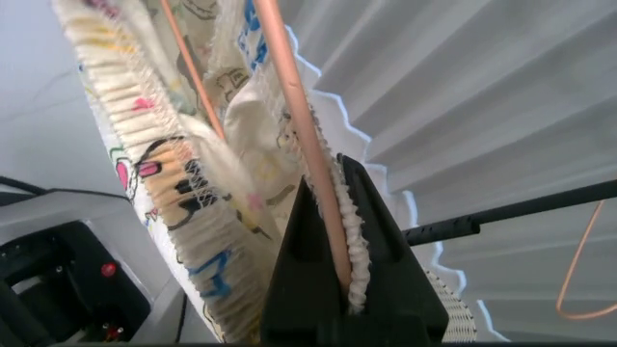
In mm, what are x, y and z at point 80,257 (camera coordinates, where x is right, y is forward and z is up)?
(-492, 671, -186)

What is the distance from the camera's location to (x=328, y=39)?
4.411ft

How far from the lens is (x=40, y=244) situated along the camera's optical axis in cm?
65.1

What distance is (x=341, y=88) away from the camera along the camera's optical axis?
55.80 inches

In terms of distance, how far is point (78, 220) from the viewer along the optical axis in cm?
68.3

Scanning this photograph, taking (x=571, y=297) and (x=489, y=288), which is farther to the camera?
(x=489, y=288)

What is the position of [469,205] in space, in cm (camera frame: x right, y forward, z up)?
(64.7, 122.2, -13.1)

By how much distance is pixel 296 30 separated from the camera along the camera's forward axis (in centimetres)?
144.7

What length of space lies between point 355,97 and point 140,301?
1114 millimetres

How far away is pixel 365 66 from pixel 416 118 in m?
0.30

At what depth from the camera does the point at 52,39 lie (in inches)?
38.90

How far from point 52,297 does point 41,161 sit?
1.427 feet

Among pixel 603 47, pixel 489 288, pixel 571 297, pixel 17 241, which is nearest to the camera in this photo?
pixel 17 241

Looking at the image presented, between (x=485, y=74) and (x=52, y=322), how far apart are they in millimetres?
1303

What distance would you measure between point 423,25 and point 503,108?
38.0cm

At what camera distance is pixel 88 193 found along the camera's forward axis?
72.5cm

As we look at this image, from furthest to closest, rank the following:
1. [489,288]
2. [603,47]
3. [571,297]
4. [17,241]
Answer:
1. [489,288]
2. [571,297]
3. [603,47]
4. [17,241]

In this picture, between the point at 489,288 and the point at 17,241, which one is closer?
the point at 17,241

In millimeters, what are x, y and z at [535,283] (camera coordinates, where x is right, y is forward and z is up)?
(869, 1162, -422)

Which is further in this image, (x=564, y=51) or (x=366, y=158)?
(x=366, y=158)

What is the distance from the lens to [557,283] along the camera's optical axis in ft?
3.59

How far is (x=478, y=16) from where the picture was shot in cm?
92.0

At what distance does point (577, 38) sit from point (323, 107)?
2.956 ft
